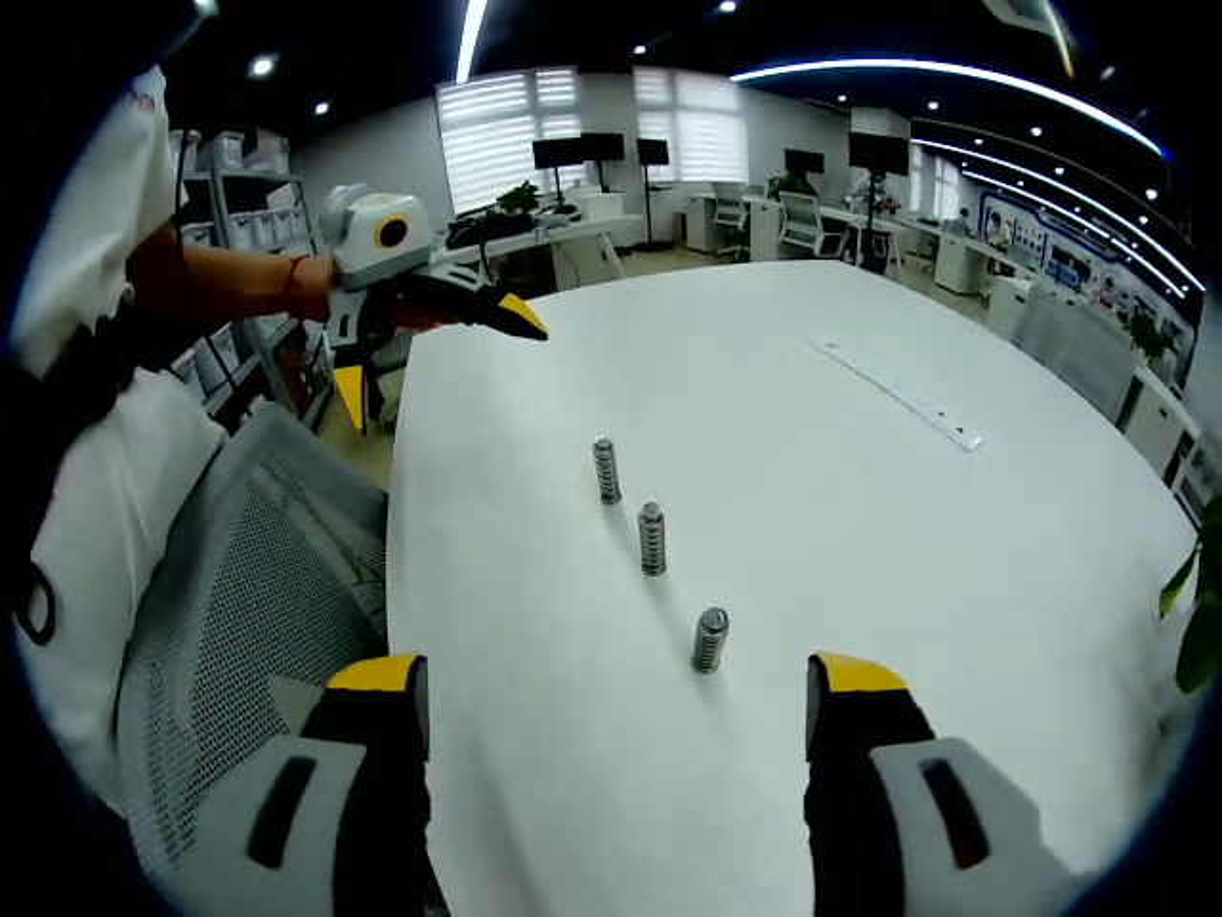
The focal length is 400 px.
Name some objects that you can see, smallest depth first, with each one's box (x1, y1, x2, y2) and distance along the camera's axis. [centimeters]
metal spring: [691, 608, 729, 672], 18.2 cm
metal spring: [638, 502, 666, 575], 23.7 cm
metal spring: [592, 436, 621, 506], 29.2 cm
clear plastic ruler: [810, 340, 983, 451], 37.5 cm
green potted plant: [496, 181, 538, 214], 248.2 cm
white desk: [432, 216, 643, 290], 264.2 cm
green potted plant: [768, 174, 815, 201], 293.0 cm
black monitor: [533, 138, 586, 168], 322.5 cm
black monitor: [580, 134, 624, 162], 337.2 cm
black monitor: [638, 138, 670, 166], 360.5 cm
black monitor: [785, 149, 825, 176], 391.2 cm

